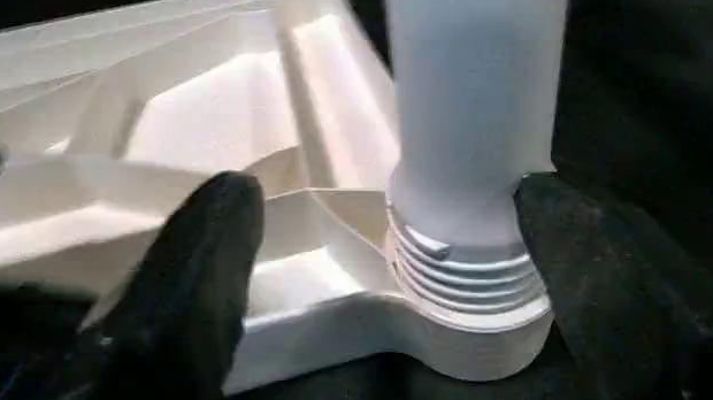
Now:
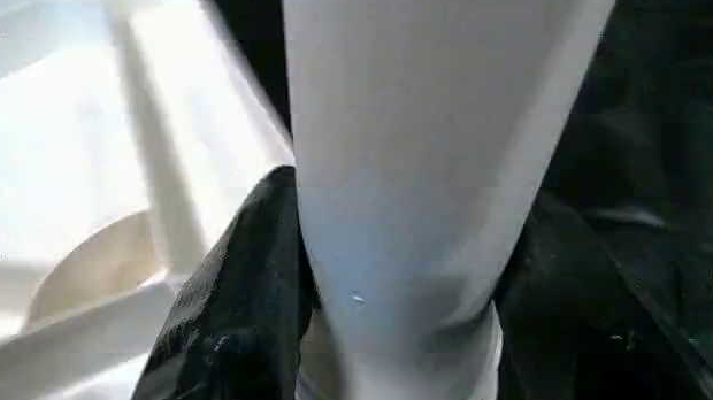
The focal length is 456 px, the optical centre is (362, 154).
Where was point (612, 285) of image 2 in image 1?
on the gripper
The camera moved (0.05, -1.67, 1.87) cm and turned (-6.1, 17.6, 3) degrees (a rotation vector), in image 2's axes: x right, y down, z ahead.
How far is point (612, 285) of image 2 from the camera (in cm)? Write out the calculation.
Same point in image 1: it moves with the camera, so can't triangulate
Depth by eye ~ 6.4 cm
